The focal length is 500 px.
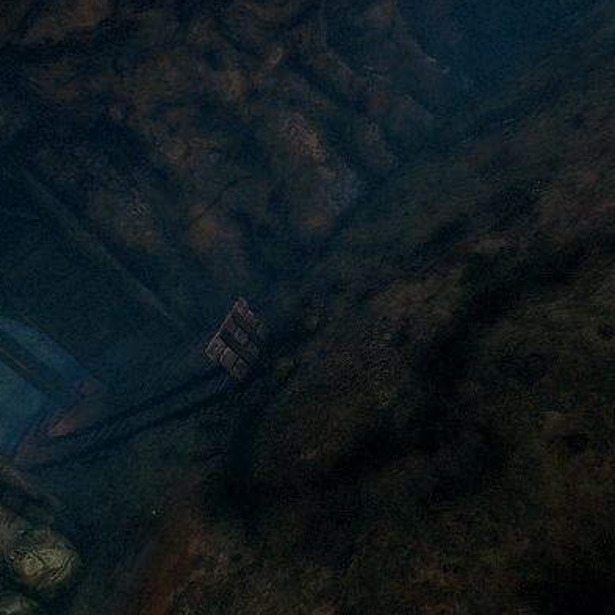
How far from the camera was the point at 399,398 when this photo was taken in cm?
404

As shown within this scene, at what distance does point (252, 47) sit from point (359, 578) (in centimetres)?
911

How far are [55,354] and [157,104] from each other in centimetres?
1139

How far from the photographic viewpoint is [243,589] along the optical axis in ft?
11.8

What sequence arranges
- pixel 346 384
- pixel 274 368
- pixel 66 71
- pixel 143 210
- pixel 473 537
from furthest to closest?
pixel 143 210 → pixel 66 71 → pixel 274 368 → pixel 346 384 → pixel 473 537

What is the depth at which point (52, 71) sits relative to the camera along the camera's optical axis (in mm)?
8049

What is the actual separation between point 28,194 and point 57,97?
5.63ft

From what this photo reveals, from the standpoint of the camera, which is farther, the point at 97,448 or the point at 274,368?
the point at 97,448

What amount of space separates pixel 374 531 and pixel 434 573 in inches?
24.9

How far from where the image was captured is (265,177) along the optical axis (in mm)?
10025

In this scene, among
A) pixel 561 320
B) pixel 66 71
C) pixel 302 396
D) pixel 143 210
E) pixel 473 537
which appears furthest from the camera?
pixel 143 210

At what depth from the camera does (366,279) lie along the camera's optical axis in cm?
629

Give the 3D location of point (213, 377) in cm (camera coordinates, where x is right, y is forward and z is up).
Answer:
(-135, 745, -106)

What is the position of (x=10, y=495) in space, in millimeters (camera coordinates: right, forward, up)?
(-3423, 6013, -2205)

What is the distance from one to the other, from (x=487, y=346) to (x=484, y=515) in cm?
143

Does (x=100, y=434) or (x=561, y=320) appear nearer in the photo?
(x=561, y=320)

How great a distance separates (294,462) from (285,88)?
8.08m

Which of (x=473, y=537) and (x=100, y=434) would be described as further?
(x=100, y=434)

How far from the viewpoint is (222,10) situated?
898 cm

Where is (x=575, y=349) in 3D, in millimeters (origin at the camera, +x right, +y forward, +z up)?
(1739, 3087, -277)

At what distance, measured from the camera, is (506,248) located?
15.5ft

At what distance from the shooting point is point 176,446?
21.1ft

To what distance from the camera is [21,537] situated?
19.0 feet
